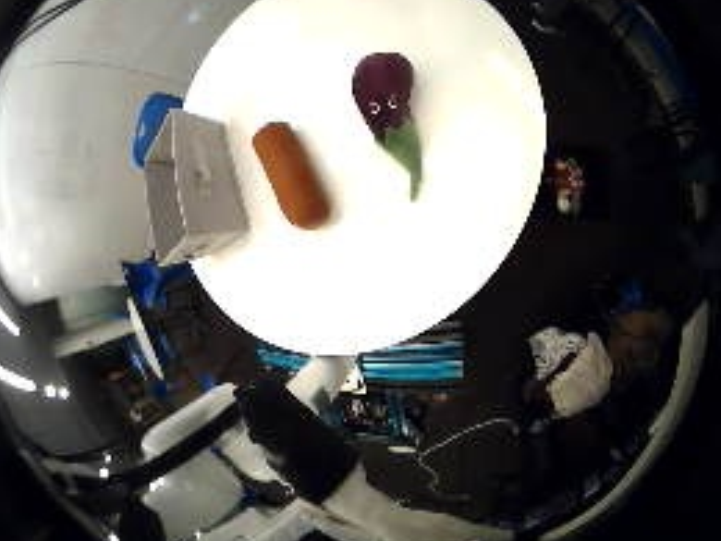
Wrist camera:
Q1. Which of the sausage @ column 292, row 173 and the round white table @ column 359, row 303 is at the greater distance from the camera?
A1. The round white table.

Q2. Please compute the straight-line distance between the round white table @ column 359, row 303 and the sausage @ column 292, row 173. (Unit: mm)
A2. Approx. 252 millimeters.

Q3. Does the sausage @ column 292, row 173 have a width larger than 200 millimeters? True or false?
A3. False.

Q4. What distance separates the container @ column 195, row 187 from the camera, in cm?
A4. Approx. 36.9 centimeters.

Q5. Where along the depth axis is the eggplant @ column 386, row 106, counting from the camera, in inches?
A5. Approx. 9.7 inches.

